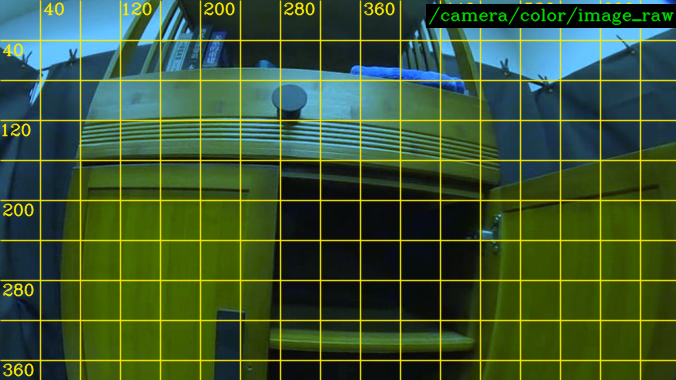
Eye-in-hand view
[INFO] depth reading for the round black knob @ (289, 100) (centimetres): 37.6
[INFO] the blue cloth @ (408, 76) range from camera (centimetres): 48.9
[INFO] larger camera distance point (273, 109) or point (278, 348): point (273, 109)
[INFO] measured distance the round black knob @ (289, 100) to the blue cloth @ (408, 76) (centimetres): 21.6
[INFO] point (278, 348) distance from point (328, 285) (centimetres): 38.2
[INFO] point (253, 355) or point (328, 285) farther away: point (328, 285)
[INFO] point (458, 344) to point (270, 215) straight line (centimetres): 30.8
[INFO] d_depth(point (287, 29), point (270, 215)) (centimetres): 40.6
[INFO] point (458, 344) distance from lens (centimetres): 37.7
